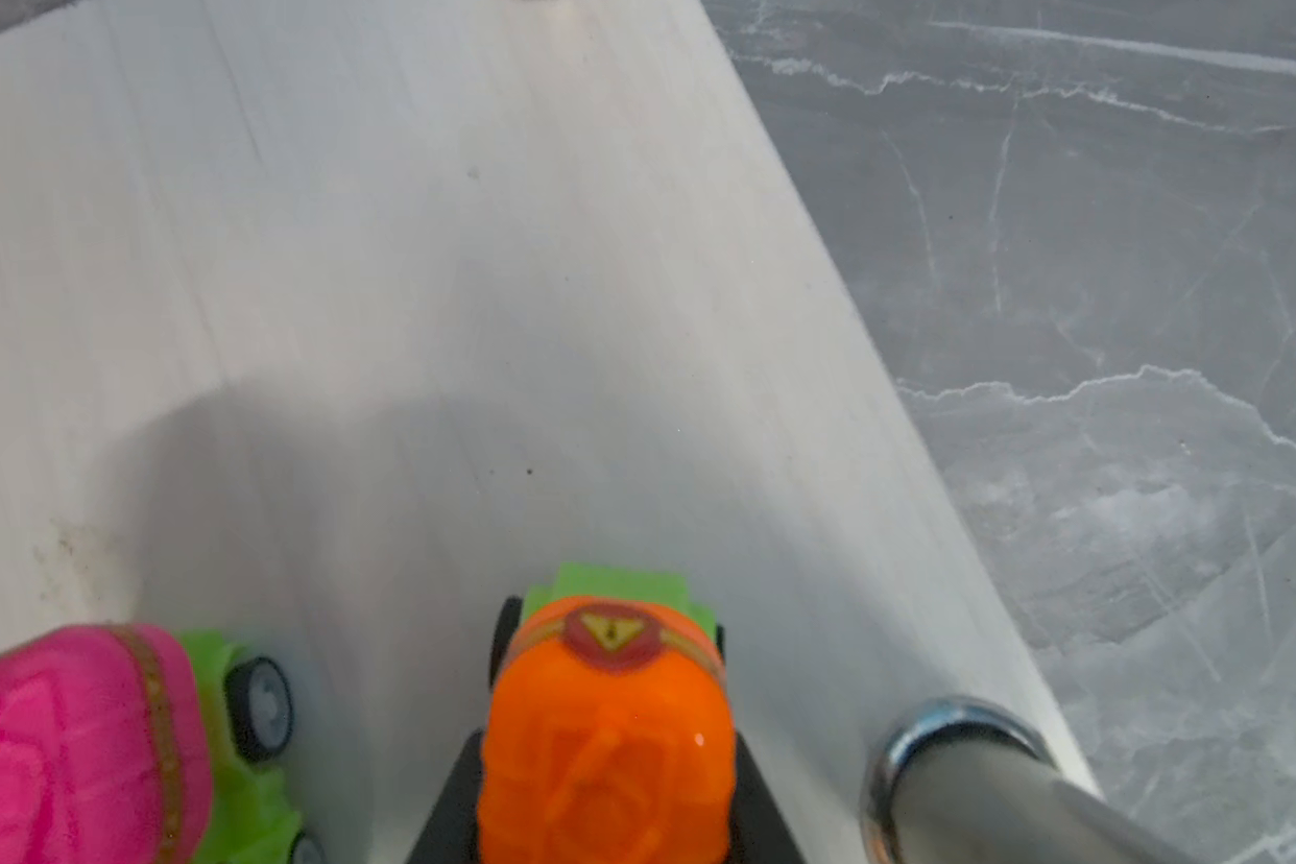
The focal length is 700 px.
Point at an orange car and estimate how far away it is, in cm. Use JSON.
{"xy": [607, 842], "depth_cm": 6.6}
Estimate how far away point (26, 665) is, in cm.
7.8
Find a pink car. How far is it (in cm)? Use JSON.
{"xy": [60, 790], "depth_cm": 7.3}
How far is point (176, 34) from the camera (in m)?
0.125
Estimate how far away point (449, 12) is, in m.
0.127
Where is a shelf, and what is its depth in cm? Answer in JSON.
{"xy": [276, 247], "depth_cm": 11.9}
